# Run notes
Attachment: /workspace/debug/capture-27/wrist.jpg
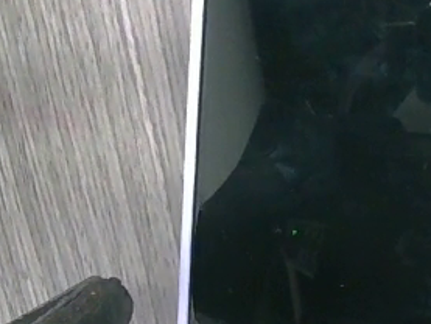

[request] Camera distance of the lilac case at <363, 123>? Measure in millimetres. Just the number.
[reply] 136
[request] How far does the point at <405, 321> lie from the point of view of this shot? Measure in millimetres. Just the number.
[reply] 140
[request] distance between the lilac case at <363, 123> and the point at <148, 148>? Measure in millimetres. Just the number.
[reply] 60
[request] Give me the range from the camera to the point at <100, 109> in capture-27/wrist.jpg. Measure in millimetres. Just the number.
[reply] 171
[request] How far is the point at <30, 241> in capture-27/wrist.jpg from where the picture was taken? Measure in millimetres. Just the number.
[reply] 186
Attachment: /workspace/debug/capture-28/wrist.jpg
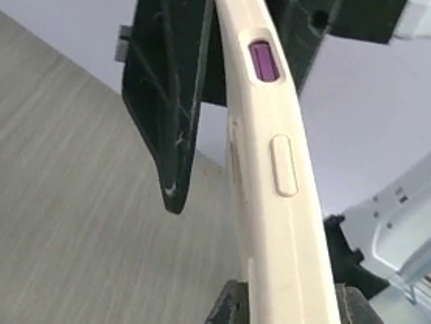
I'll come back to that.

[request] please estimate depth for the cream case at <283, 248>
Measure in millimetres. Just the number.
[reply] 95
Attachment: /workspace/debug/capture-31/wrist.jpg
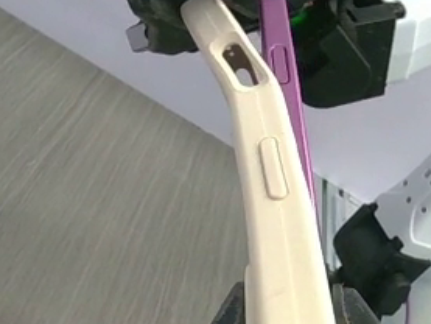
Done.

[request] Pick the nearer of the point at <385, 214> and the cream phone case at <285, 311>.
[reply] cream phone case at <285, 311>
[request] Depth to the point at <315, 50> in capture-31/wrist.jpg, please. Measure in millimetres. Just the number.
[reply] 332
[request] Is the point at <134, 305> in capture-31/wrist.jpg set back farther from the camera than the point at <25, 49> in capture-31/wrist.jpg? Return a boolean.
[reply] false
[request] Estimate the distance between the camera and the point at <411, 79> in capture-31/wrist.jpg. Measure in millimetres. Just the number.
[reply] 816
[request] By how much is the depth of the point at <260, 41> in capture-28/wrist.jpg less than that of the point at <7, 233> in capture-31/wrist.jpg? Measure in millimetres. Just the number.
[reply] 383
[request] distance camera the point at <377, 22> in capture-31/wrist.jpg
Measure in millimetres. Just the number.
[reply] 338
